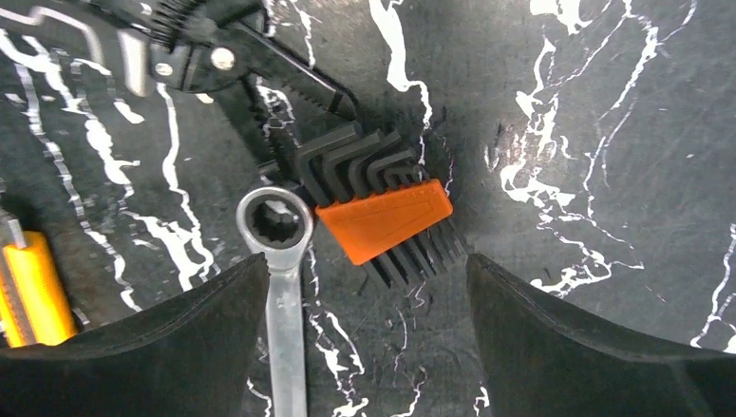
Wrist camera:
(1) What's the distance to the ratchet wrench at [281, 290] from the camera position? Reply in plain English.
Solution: 0.187 meters from the camera.
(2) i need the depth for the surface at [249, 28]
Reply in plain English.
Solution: That's 0.139 meters.
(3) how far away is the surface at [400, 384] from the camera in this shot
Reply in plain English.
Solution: It's roughly 0.221 meters from the lens.
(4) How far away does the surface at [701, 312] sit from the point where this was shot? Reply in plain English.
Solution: 0.182 meters, roughly.
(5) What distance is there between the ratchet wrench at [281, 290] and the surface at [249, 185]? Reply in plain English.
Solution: Approximately 0.049 meters.
